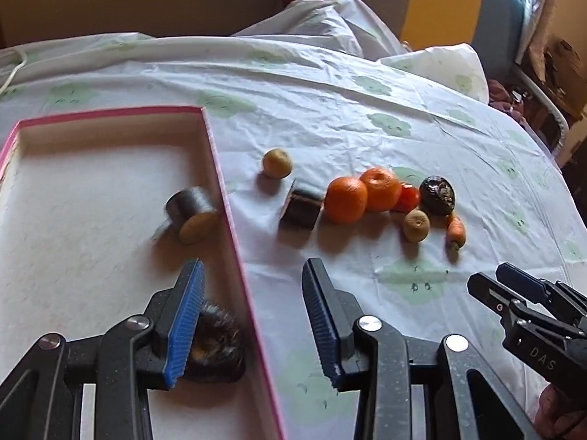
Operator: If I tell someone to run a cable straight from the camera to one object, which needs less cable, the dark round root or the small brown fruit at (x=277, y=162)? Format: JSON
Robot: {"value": "the dark round root"}
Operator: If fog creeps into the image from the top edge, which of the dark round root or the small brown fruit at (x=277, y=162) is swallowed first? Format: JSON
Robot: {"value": "the small brown fruit"}
